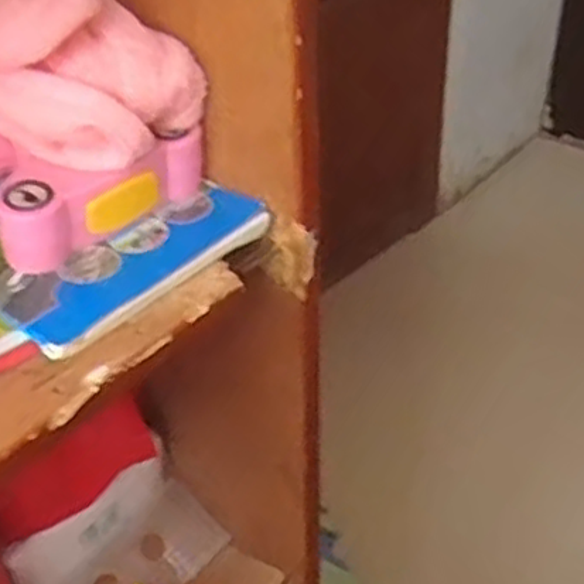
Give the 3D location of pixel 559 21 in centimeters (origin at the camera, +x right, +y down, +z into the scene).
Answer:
(67.7, -68.5, 229.1)

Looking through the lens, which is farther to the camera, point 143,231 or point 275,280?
point 275,280

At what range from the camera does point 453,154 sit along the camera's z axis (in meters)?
2.003

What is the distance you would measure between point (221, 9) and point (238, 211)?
102mm

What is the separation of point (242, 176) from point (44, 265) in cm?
11.3

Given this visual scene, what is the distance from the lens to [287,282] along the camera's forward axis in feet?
1.608

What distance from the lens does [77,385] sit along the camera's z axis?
1.243 ft

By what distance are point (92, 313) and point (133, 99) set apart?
0.101 m

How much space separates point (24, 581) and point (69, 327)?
0.881ft

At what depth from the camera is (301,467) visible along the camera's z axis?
1.880 ft

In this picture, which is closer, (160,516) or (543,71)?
(160,516)

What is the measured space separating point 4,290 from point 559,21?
7.068 feet

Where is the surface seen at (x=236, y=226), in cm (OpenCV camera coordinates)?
(-2.8, -3.3, 45.2)

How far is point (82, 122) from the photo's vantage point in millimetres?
399

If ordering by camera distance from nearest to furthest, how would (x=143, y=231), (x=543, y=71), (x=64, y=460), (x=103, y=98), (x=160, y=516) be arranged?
(x=103, y=98) → (x=143, y=231) → (x=64, y=460) → (x=160, y=516) → (x=543, y=71)

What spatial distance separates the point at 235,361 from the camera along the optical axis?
554 millimetres

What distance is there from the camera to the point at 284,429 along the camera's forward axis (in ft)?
1.846

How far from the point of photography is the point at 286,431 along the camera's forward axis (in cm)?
56.5

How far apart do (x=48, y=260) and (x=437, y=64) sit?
1466 mm

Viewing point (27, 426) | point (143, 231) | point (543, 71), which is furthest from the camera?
point (543, 71)

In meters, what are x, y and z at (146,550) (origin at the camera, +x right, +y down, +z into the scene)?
(-0.106, 0.187, 0.647)

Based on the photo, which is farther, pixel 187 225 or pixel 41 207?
pixel 187 225

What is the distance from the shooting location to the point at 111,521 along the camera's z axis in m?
0.637
